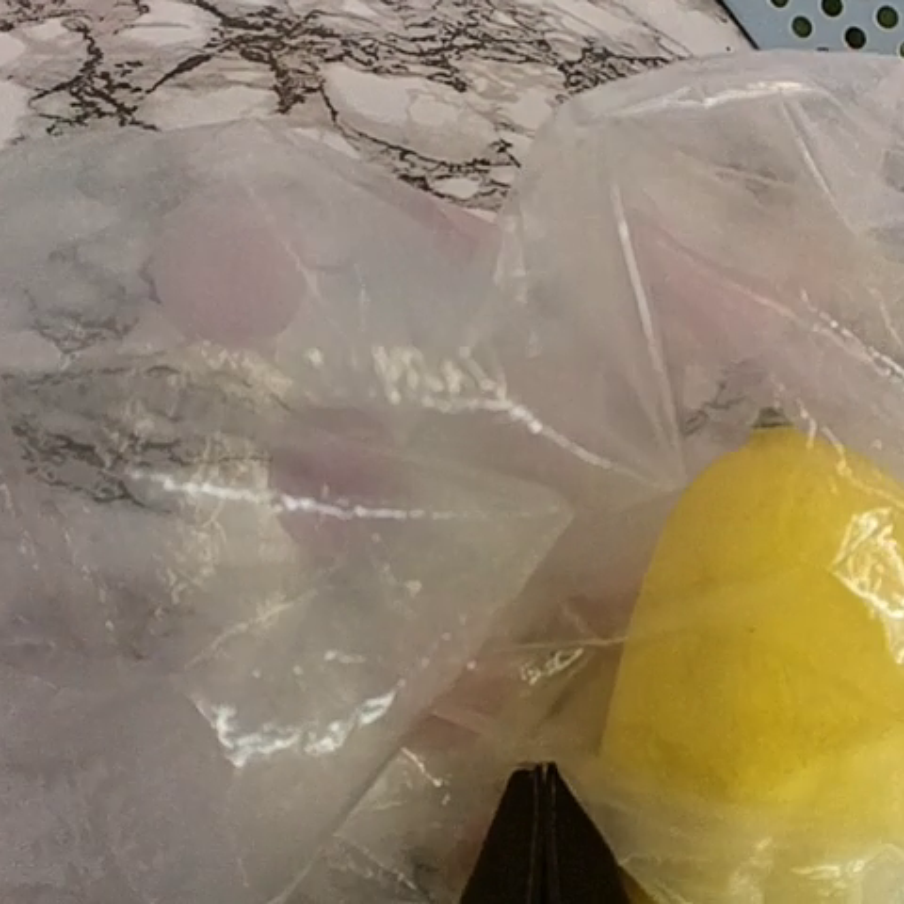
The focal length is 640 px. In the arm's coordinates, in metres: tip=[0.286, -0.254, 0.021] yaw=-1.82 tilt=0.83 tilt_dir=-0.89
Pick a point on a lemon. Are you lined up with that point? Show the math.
Lemon: pixel (791, 660)
Where the gripper would land, going straight down: (503, 776)
Gap right in the picture ≈ 0.020 m
Gap up in the picture ≈ 0.023 m
Picture right, in the arm's axes = (cos(yaw), sin(yaw)) = (cos(-1.82), sin(-1.82)) = (-0.247, -0.969)
Picture up, in the arm's axes = (-sin(yaw), cos(yaw)) = (0.969, -0.247)
Move = gap right * picture right + gap up * picture up = 0.020 * (-0.247, -0.969) + 0.023 * (0.969, -0.247) = (0.017, -0.025) m
Target = tip + move = (0.286, -0.254) + (0.017, -0.025) = (0.303, -0.279) m
Length of the move = sqrt(0.017^2 + (-0.025)^2) = 0.030 m
Lined up (within 0.02 m)? 0.030 >= 0.02, so no
